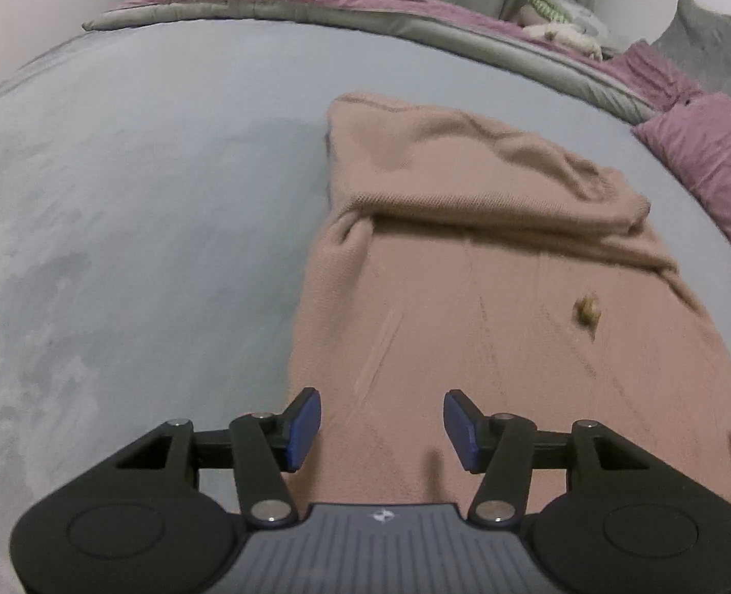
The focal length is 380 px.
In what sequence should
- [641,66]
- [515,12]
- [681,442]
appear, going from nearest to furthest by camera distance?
1. [681,442]
2. [641,66]
3. [515,12]

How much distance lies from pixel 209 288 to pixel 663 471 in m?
0.245

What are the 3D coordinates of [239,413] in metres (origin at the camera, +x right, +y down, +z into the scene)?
(-0.067, 0.061, 0.185)

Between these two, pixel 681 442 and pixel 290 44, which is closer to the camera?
pixel 681 442

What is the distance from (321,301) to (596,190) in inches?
13.79

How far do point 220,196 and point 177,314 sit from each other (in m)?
0.121

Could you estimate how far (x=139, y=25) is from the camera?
2.537 feet

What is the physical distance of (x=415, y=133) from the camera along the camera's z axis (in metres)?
0.337

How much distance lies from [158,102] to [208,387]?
1.397 ft

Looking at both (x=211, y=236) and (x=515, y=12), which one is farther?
(x=515, y=12)

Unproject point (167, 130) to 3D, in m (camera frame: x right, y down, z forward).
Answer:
(-0.223, -0.187, 0.356)

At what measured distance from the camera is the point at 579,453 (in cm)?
7.4

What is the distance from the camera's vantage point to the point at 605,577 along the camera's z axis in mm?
36

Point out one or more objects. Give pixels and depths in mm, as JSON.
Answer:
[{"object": "grey-blue bed", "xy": [148, 209], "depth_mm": 270}]

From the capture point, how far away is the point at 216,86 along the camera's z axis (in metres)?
0.456

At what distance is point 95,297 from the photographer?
0.210 meters

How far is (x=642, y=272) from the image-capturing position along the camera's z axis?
1.091 ft

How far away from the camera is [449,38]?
0.787 m
